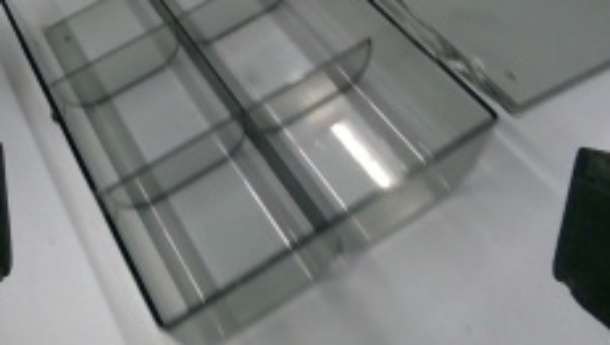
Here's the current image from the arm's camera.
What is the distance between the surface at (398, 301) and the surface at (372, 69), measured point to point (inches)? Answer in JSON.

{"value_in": 3.7}

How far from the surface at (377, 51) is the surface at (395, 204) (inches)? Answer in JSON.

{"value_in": 2.8}

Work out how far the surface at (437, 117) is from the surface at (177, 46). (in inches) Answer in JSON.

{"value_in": 4.6}

